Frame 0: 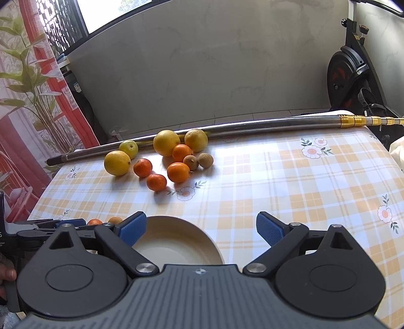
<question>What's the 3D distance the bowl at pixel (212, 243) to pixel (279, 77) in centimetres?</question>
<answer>131.2 cm.</answer>
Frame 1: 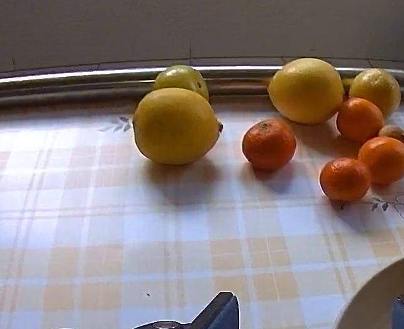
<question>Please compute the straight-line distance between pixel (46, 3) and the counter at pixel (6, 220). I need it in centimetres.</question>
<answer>119.8 cm.</answer>
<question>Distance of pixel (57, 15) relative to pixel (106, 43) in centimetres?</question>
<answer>18.3 cm.</answer>
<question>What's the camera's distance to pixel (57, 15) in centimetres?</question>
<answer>136.5 cm.</answer>
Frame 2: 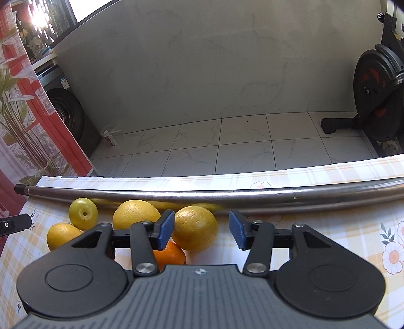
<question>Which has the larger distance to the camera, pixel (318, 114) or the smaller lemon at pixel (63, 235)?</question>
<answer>Pixel (318, 114).</answer>
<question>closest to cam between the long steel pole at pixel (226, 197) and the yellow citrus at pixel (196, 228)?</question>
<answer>The yellow citrus.</answer>
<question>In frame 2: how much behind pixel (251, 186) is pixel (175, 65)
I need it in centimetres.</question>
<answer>78.7 cm.</answer>
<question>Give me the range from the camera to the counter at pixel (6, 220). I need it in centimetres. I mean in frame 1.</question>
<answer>31.6 cm.</answer>
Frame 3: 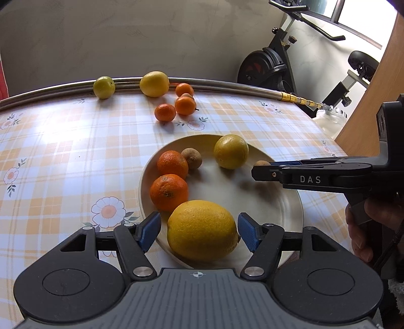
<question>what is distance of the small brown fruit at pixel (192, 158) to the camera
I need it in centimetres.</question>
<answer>23.3 cm.</answer>
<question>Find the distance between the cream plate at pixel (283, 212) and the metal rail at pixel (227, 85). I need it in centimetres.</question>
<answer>35.7 cm.</answer>
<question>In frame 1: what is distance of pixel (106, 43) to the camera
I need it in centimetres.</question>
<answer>144.3 cm.</answer>
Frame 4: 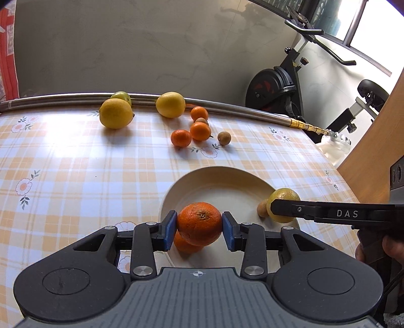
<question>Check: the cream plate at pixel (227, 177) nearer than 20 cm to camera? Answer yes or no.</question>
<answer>No.</answer>
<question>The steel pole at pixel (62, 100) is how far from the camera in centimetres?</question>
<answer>32.1 cm.</answer>
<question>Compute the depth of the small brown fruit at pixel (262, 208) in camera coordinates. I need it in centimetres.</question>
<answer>25.4 cm.</answer>
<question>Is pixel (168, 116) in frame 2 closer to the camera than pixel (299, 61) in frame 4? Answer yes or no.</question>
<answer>No.</answer>
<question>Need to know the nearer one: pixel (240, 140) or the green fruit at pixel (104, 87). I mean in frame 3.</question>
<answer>Pixel (240, 140).</answer>
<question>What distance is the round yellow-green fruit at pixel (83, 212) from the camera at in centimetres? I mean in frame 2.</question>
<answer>21.8 cm.</answer>
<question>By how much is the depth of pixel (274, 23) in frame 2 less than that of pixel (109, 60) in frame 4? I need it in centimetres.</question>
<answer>32.6 cm.</answer>
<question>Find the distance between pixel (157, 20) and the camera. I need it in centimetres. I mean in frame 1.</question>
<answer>140.4 cm.</answer>
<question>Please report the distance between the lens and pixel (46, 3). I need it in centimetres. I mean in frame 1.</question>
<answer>133.5 cm.</answer>
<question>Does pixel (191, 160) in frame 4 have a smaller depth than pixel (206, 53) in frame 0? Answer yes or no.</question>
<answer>Yes.</answer>
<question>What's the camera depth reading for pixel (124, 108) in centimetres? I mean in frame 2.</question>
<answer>129.0 cm.</answer>
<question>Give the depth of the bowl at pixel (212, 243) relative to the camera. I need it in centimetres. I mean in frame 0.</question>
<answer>20.6 cm.</answer>
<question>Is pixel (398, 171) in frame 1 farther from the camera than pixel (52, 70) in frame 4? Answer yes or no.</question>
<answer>No.</answer>
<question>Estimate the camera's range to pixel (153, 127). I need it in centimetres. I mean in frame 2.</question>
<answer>139.4 cm.</answer>
